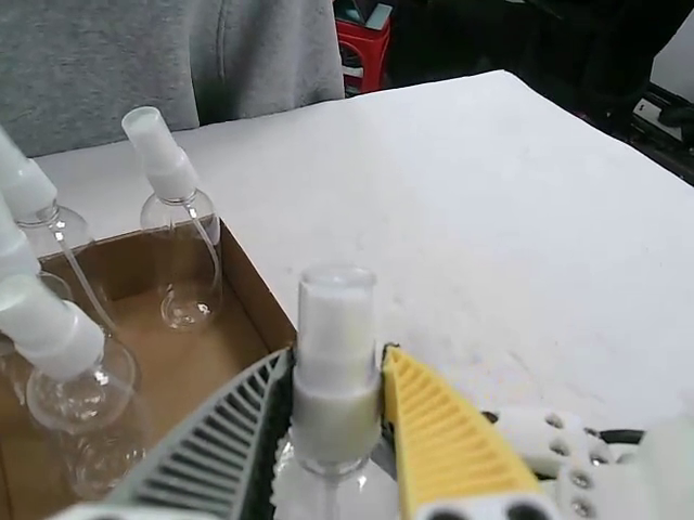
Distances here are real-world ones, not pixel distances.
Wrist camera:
How far is it from the point at [526, 379] over to the point at [536, 192]? -> 23cm
Would you say the point at [534, 165] or the point at [162, 388] is farther from the camera? -> the point at [534, 165]
Taking 30cm as the threshold, is the point at [536, 192] beyond it from the camera? Reply YES or NO. -> YES
Would you say the point at [526, 379] sits under 50cm away from the camera? Reply YES or NO. -> YES
Checking: how far is the point at [189, 401] from my camera right now? -> 29cm
How far does the camera sit from the point at [580, 18]? -> 138cm
